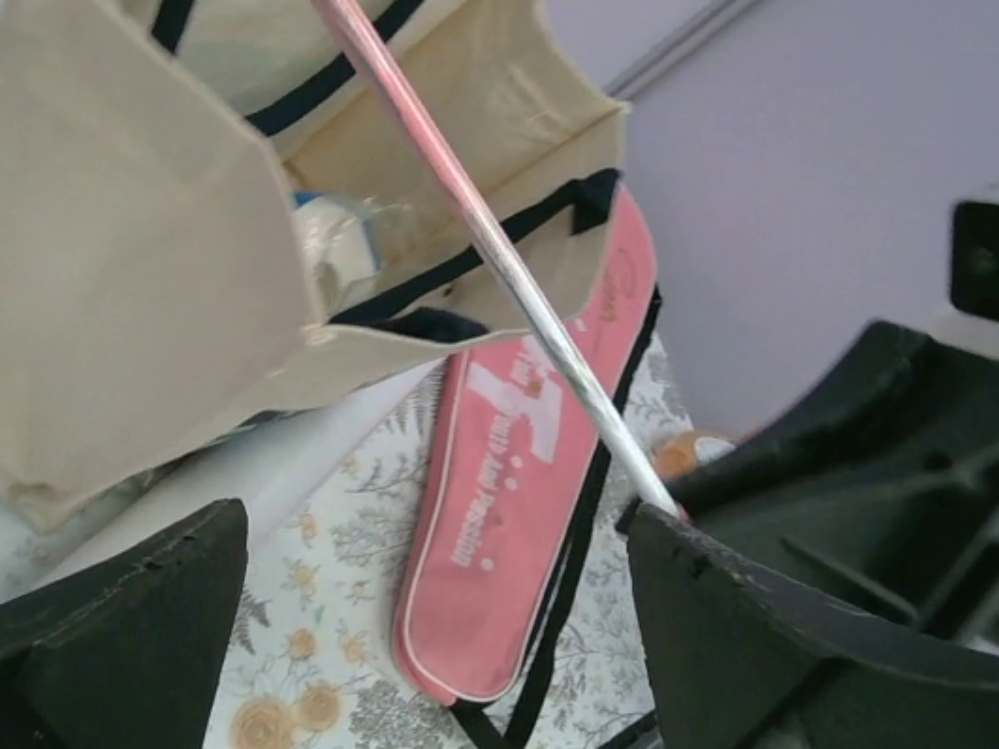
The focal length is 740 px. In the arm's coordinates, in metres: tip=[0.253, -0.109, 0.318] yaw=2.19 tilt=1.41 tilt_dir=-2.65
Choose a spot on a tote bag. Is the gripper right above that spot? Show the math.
Tote bag: pixel (81, 283)
Where the gripper would land: (38, 687)
Error right in the picture ≈ -0.055 m (measured in the arm's xy plane; from this camera angle, the point appears right of the landing spot)
Error up in the picture ≈ 0.129 m
Picture right, in the arm's axes = (cos(yaw), sin(yaw)) = (cos(2.19), sin(2.19)) = (-0.580, 0.814)
Picture up, in the arm's axes = (-sin(yaw), cos(yaw)) = (-0.814, -0.580)
Move = error right · picture right + error up · picture up = -0.055 · (-0.580, 0.814) + 0.129 · (-0.814, -0.580) = (-0.073, -0.120) m
Goal = tip + move = (0.253, -0.109) + (-0.073, -0.120) = (0.180, -0.229) m
Distance to move = √((-0.073)² + (-0.120)²) = 0.140 m
Lined up (within 0.02 m)? 0.140 ≥ 0.02, so no
